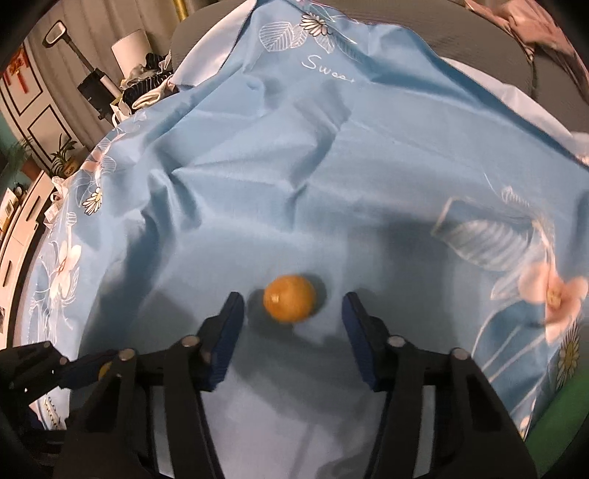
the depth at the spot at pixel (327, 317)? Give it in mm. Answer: Approximately 121 mm
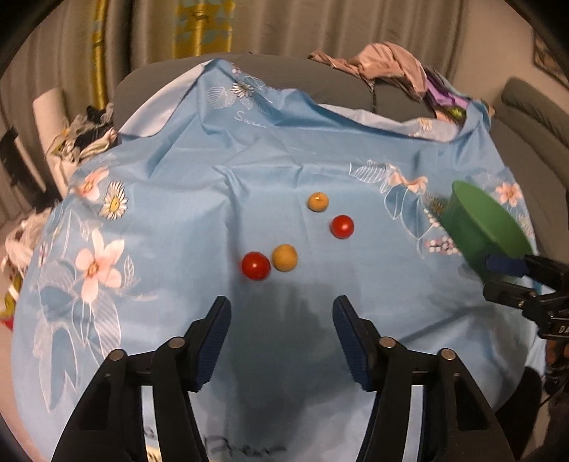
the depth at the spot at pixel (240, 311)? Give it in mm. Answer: Approximately 179 mm
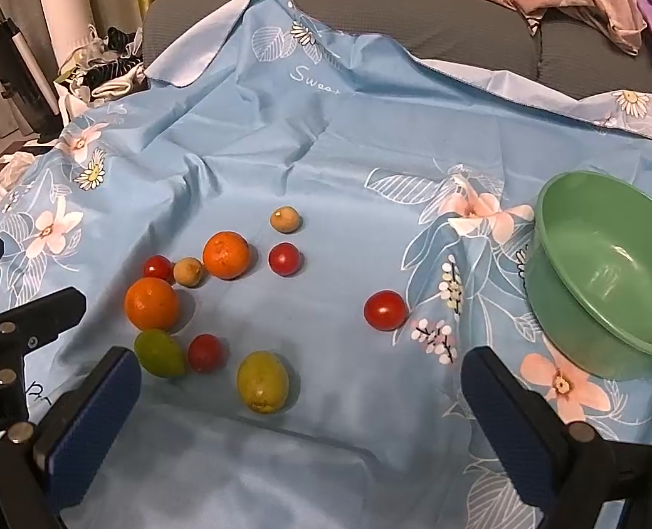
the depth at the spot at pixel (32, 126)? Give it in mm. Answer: Approximately 1130 mm
